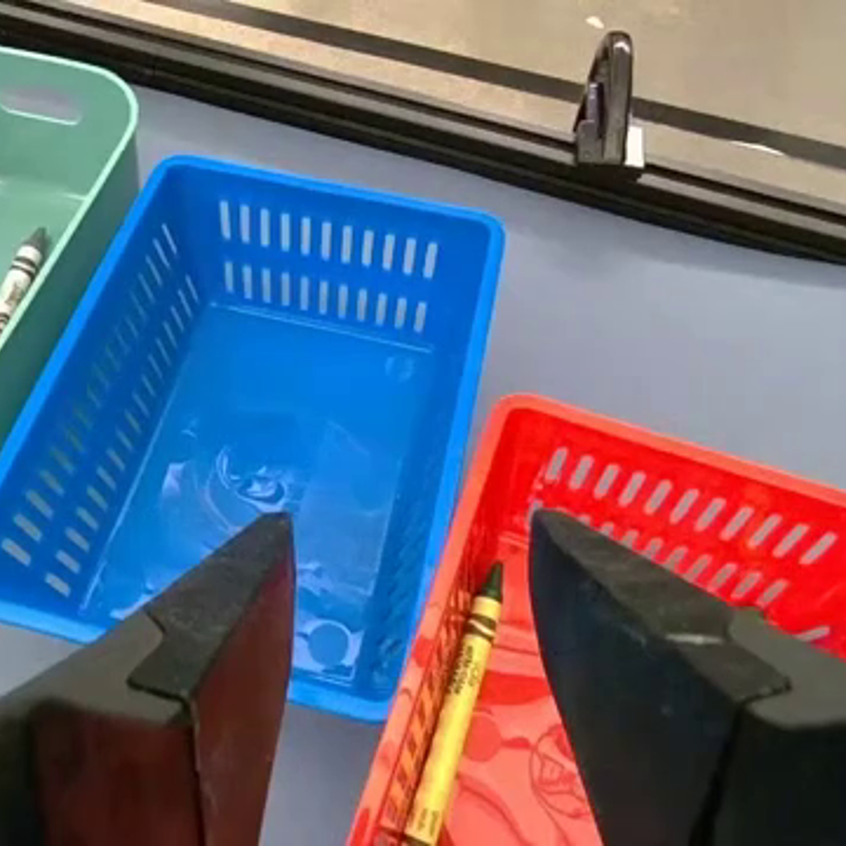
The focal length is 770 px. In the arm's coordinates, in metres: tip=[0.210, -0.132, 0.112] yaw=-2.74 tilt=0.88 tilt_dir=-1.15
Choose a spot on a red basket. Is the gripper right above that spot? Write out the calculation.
Red basket: pixel (823, 555)
Where the gripper would land: (404, 658)
Offset right in the image ≈ 0.112 m
Offset up in the image ≈ 0.031 m
Image right, in the arm's axes = (cos(yaw), sin(yaw)) = (cos(-2.74), sin(-2.74)) = (-0.920, -0.391)
Image up, in the arm's axes = (-sin(yaw), cos(yaw)) = (0.391, -0.920)
Move = offset right * image right + offset up * image up = 0.112 * (-0.920, -0.391) + 0.031 * (0.391, -0.920) = (-0.091, -0.072) m
New position = tip + move = (0.210, -0.132) + (-0.091, -0.072) = (0.119, -0.204) m
Length of the move = sqrt((-0.091)^2 + (-0.072)^2) = 0.116 m
Lined up (within 0.02 m)? 0.116 >= 0.02, so no
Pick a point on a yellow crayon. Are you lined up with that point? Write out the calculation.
Yellow crayon: pixel (431, 800)
Where the gripper would land: (404, 658)
Offset right in the image ≈ 0.008 m
Offset up in the image ≈ -0.025 m
Image right, in the arm's axes = (cos(yaw), sin(yaw)) = (cos(-2.74), sin(-2.74)) = (-0.920, -0.391)
Image up, in the arm's axes = (-sin(yaw), cos(yaw)) = (0.391, -0.920)
Move = offset right * image right + offset up * image up = 0.008 * (-0.920, -0.391) + (-0.025) * (0.391, -0.920) = (-0.017, 0.020) m
New position = tip + move = (0.210, -0.132) + (-0.017, 0.020) = (0.193, -0.112) m
Length of the move = sqrt((-0.017)^2 + 0.020^2) = 0.026 m
Lined up (within 0.02 m)? 0.026 >= 0.02, so no
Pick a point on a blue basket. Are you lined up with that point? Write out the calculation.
Blue basket: pixel (264, 372)
Where the gripper would land: (404, 658)
Offset right in the image ≈ -0.043 m
Offset up in the image ≈ 0.111 m
Image right, in the arm's axes = (cos(yaw), sin(yaw)) = (cos(-2.74), sin(-2.74)) = (-0.920, -0.391)
Image up, in the arm's axes = (-sin(yaw), cos(yaw)) = (0.391, -0.920)
Move = offset right * image right + offset up * image up = -0.043 * (-0.920, -0.391) + 0.111 * (0.391, -0.920) = (0.083, -0.085) m
New position = tip + move = (0.210, -0.132) + (0.083, -0.085) = (0.293, -0.217) m
Length of the move = sqrt(0.083^2 + (-0.085)^2) = 0.119 m
Lined up (within 0.02 m)? 0.119 >= 0.02, so no
